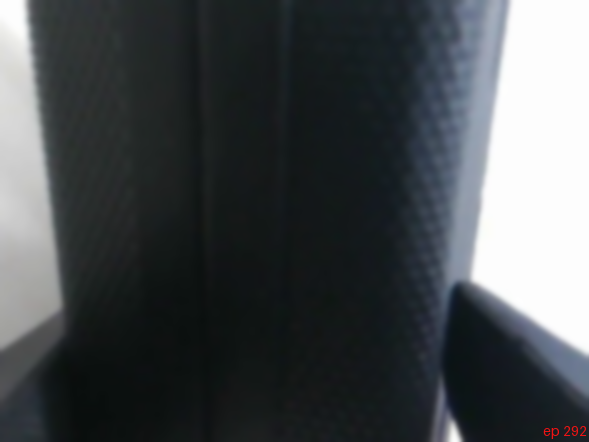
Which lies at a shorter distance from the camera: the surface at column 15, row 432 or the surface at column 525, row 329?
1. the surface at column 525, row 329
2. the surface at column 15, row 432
2. the surface at column 15, row 432
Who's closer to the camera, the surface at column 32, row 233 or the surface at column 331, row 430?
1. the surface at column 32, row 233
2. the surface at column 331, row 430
2. the surface at column 331, row 430
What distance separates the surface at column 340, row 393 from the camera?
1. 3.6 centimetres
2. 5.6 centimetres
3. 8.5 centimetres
3. 8.5 centimetres
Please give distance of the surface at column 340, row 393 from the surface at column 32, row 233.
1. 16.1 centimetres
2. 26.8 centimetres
1. 16.1 centimetres
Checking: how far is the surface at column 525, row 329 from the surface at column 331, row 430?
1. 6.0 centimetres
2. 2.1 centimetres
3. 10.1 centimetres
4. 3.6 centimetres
4. 3.6 centimetres
